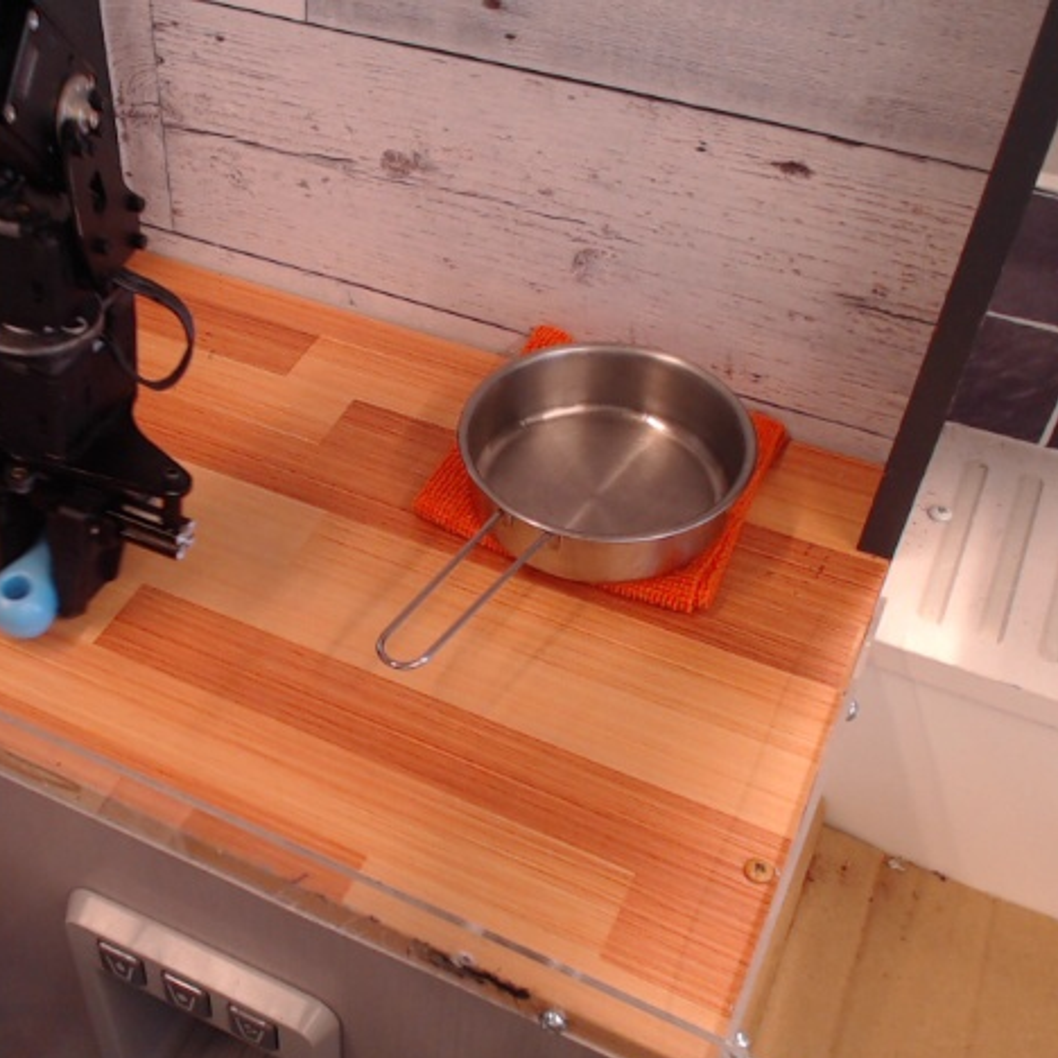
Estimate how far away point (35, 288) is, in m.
0.385
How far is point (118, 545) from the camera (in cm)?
46.5
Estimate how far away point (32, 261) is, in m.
0.379
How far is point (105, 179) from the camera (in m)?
0.377
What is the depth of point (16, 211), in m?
0.376
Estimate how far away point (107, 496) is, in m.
0.432
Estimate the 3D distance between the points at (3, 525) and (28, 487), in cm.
2.1
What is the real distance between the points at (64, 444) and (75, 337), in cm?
3.9
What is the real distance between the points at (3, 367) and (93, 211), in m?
0.061
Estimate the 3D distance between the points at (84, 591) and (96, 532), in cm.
2.7
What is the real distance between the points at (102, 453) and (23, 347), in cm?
4.9
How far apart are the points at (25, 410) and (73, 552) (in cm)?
5.1
